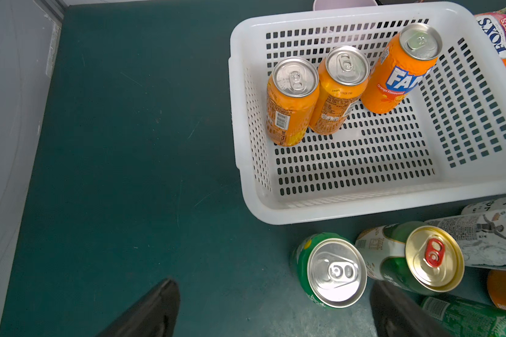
Does the gold-topped can @ (x=410, y=253) fall inside the right half of the frame?
Answer:
Yes
If you pull the gold-topped can @ (x=410, y=253) toward the centre of the photo, on which side of it are you, right or left?
Answer:
Left
If the white perforated basket @ (x=455, y=146) is the target, which direction of camera turn would worsen the aim, left or right?
Answer:
Left
If the robot's leftward approach in the camera view was meant to end in line with the green can @ (x=327, y=263), which error did it make, stopped short or overshot?
Answer:
Overshot
